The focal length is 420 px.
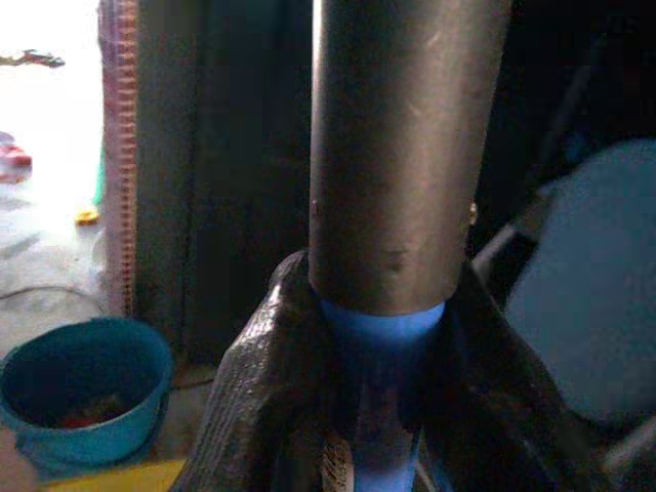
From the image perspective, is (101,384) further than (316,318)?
Yes

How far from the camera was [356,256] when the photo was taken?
0.061 m

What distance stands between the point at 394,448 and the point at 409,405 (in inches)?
0.47

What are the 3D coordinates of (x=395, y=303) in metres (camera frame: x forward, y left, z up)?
(0.062, -0.010, -0.009)

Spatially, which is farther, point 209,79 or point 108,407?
point 108,407

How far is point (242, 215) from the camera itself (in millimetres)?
890

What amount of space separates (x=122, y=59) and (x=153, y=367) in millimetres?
589

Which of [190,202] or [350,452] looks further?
[190,202]

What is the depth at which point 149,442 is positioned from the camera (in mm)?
829

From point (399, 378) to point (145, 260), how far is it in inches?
37.09

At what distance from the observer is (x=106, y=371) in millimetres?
909

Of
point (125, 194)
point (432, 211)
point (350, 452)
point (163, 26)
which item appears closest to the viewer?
point (432, 211)

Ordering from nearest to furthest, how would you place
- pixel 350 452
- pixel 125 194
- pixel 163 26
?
pixel 350 452
pixel 163 26
pixel 125 194

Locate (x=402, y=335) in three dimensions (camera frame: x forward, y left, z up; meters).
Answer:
(0.065, -0.012, -0.015)

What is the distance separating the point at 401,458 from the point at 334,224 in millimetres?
51

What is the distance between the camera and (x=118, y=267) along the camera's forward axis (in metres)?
0.926

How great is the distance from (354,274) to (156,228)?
903 mm

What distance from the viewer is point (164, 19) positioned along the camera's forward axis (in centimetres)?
67.3

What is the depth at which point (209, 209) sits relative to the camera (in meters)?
0.874

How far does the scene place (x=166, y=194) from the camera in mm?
853

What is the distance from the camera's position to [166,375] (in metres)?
0.778

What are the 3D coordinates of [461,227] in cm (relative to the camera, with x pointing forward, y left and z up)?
(6.3, -2.0, 0.2)
